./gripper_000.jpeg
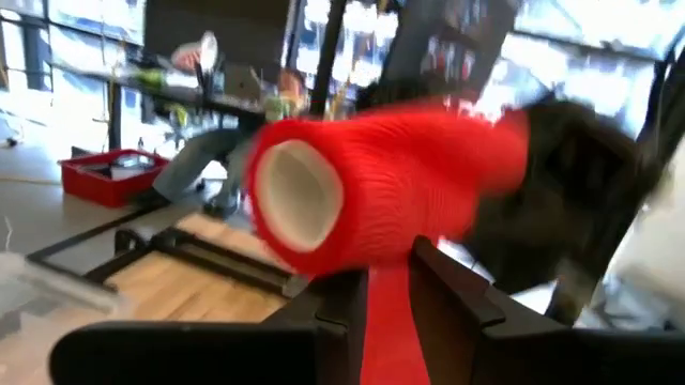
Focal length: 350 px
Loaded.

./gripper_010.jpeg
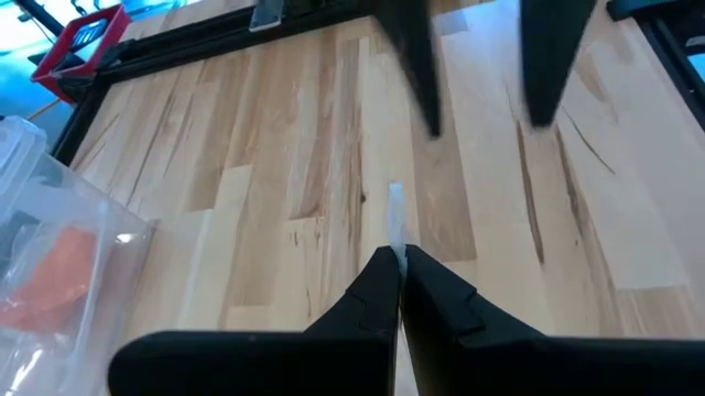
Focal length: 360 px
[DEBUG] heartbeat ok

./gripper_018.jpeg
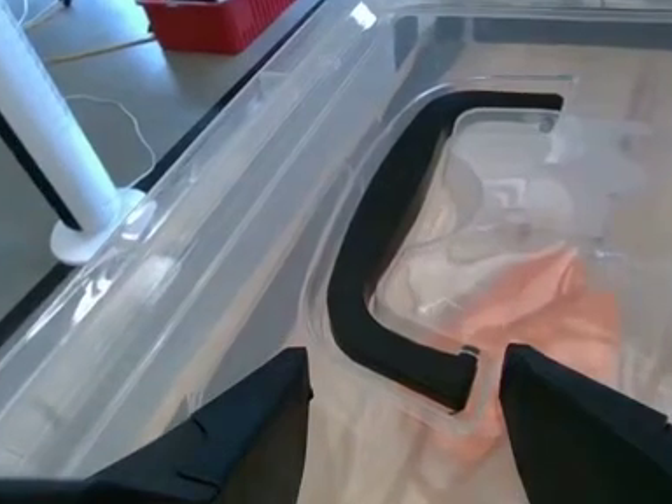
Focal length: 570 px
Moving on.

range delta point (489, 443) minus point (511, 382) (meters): 0.12
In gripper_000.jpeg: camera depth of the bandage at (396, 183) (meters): 0.09
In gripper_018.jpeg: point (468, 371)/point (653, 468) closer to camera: point (653, 468)
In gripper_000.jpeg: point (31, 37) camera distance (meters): 3.48
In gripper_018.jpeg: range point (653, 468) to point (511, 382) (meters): 0.04
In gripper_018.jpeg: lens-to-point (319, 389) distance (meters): 0.26
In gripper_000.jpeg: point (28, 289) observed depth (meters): 0.34
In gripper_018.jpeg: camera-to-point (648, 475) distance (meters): 0.06
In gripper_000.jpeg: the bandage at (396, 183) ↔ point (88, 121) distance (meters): 4.23
